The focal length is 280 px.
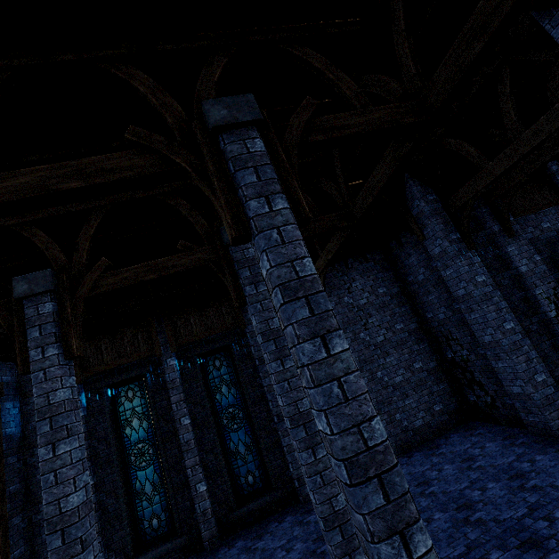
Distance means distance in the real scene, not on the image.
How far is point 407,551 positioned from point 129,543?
955cm

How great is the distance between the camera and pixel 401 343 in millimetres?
10999

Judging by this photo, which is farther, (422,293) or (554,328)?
(422,293)

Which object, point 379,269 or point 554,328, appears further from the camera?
point 379,269

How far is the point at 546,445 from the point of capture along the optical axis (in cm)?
723

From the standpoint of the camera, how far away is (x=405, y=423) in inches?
395

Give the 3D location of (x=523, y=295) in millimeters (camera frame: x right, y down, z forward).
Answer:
(7568, 475, 8866)

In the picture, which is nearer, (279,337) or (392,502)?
(392,502)

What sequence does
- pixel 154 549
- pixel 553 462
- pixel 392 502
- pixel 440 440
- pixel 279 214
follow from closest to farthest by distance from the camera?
pixel 392 502, pixel 279 214, pixel 553 462, pixel 154 549, pixel 440 440

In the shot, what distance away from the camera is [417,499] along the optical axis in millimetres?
6990

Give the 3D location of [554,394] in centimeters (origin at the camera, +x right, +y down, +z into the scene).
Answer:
(729, 305, 760)

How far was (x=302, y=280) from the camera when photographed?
9.51ft

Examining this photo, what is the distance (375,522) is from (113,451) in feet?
30.8

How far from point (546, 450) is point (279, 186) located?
30.2 ft

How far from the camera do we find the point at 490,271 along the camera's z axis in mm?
9016

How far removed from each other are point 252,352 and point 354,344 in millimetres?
3848

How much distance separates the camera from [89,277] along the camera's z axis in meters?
5.77

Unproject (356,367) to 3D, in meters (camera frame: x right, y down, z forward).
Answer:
(0.73, 0.83, 2.69)

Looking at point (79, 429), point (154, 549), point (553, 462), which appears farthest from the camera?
point (154, 549)

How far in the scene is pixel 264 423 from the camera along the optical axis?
9.67 meters

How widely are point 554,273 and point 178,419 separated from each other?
13.0 meters

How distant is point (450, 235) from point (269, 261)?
8.18 m

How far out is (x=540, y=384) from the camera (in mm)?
7650
